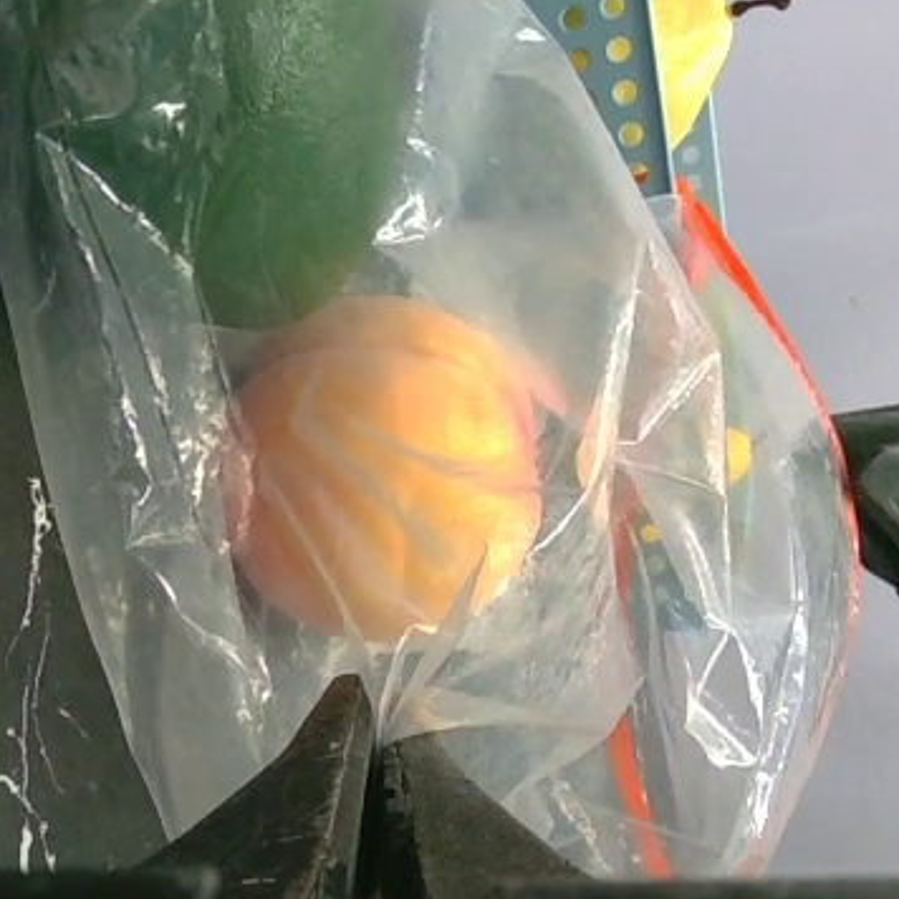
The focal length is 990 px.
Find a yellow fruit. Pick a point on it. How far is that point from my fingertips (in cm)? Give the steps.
Where the fingertips would meet: at (374, 708), depth ≈ 14.9 cm
Yellow fruit: at (385, 463), depth ≈ 15.6 cm
Forward = object depth − fingertip depth = 15.6 − 14.9 = 0.7 cm
Right of the fingertips ≈ 0.2 cm
Down from the fingertips ≈ -3.8 cm
Straight-line distance = √(forward² + right² + down²) = √(0.7² + 0.2² + (-3.8)²) = 3.9 cm
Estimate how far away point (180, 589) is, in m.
0.170
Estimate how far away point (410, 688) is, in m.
0.131
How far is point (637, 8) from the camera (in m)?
0.353
